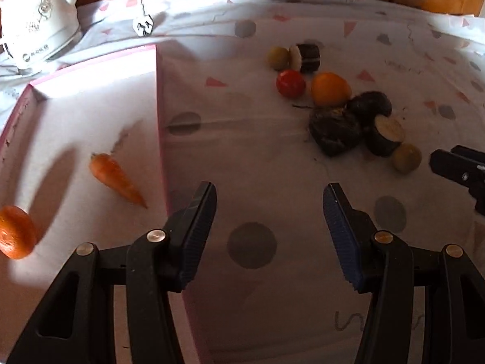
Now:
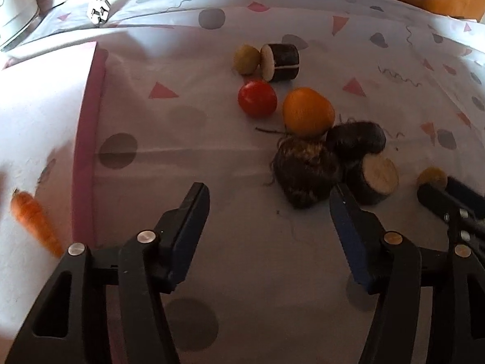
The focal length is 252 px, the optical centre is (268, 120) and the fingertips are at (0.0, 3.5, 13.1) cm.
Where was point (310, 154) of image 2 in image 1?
[336, 113]
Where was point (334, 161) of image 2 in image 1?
[353, 120]
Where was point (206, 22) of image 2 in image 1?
[241, 31]
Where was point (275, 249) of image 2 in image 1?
[315, 184]
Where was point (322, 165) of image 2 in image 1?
[345, 121]
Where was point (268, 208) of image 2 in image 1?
[307, 157]
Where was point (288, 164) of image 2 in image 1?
[320, 122]
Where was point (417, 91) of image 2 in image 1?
[419, 77]
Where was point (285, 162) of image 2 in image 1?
[318, 121]
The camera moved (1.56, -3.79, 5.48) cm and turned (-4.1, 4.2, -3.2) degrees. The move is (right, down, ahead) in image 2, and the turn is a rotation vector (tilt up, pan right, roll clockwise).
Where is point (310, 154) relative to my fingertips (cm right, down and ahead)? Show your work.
Same point in image 1: (336, 113)
Lens distortion: small
With the camera's turn undone = (336, 113) rotated by (4.1, -4.2, 3.2) degrees = (318, 98)
Shift in y = 98 - 154 = -56 px
Pixels from centre = 98 - 120 = -22 px
Depth = (focal length * move down - pixels from centre * move ahead) / shift = (252 * (-3.79) - (-22) * 5.48) / (-56) = (-955.08 - (-120.56)) / (-56) = -834.52 / (-56) = 14.9 cm
Right of the camera = (x - centre x) * depth / focal length = (310 - 268) * 14.9 / 252 = 2.5 cm
Down from the camera = (y - centre y) * depth / focal length = (154 - 120) * 14.9 / 252 = 2.0 cm
From the fingertips = (right, down, depth) - fingertips = (2.5, 2.0, 14.9) - (0.0, 3.5, 13.1) = (2.5, -1.5, 1.8) cm
If I closed now, would that point be between the fingertips? no
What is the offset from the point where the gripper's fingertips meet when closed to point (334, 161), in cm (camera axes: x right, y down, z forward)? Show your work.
Same point in image 1: (353, 120)
Lens distortion: small
With the camera's turn undone = (353, 120) rotated by (4.1, -4.2, 3.2) degrees = (333, 106)
Shift in y = 106 - 161 = -55 px
Pixels from centre = 106 - 120 = -14 px
Depth = (focal length * move down - pixels from centre * move ahead) / shift = (252 * (-3.79) - (-14) * 5.48) / (-55) = (-955.08 - (-76.72)) / (-55) = -878.36 / (-55) = 16.0 cm
Right of the camera ~ 4.4 cm
Down from the camera ~ 2.7 cm
From the fingertips = (right, down, depth) - fingertips = (4.4, 2.7, 16.0) - (0.0, 3.5, 13.1) = (4.4, -0.8, 2.9) cm
If I closed now, would that point be between the fingertips? no
